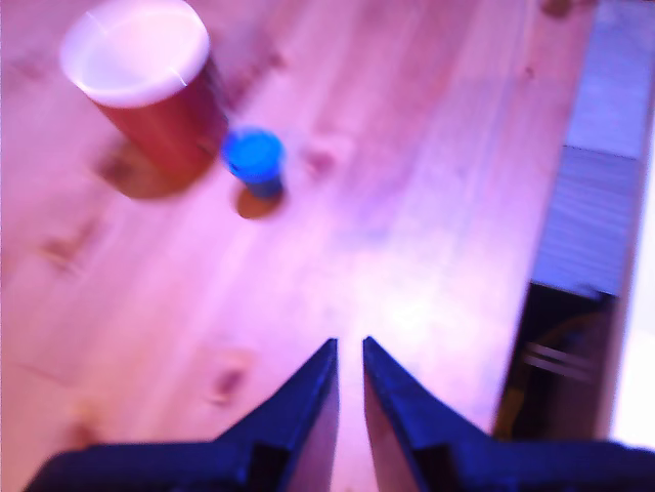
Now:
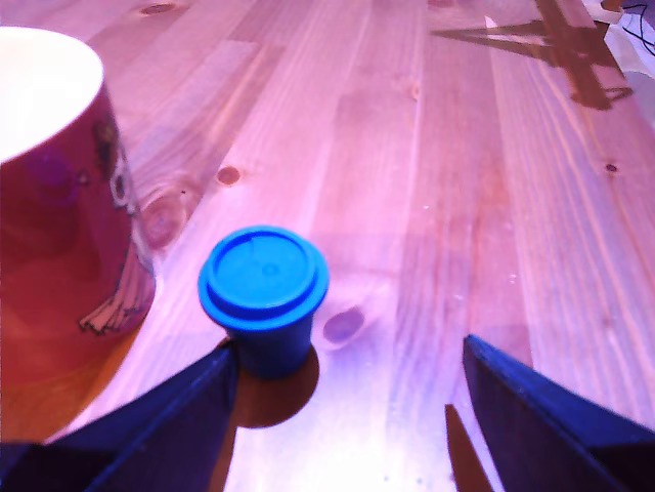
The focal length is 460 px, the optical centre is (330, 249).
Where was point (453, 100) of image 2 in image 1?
[445, 2]
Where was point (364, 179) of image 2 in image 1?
[357, 66]
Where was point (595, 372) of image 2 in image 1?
[438, 196]
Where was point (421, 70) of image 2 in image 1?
out of view
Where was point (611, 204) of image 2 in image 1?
[511, 101]
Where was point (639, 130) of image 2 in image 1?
[574, 43]
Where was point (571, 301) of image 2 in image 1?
[447, 159]
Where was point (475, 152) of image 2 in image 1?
[440, 51]
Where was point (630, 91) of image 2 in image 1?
[594, 5]
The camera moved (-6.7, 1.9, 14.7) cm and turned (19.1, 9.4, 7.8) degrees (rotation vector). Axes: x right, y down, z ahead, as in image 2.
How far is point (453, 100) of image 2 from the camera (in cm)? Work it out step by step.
Match in image 1: (445, 2)
Lens distortion: small
Without the rotation = (445, 2) rotated by (-19.1, -9.4, -7.8) degrees = (339, 171)
Shift in x = 339 - 453 = -114 px
Pixels from centre = 339 - 330 = 9 px
Depth = (focal length * move right - pixels from centre * move ahead) / shift = (460 * (-6.7) - 9 * 14.7) / (-114) = (-3082 - 132.3) / (-114) = -3214.3 / (-114) = 28.2 cm
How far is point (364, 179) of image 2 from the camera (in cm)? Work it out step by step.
Match in image 1: (357, 66)
Lens distortion: small
Without the rotation = (357, 66) rotated by (-19.1, -9.4, -7.8) degrees = (268, 231)
Shift in x = 268 - 364 = -96 px
Pixels from centre = 268 - 330 = -62 px
Depth = (focal length * move right - pixels from centre * move ahead) / shift = (460 * (-6.7) - (-62) * 14.7) / (-96) = (-3082 - (-911.4)) / (-96) = -2170.6 / (-96) = 22.6 cm
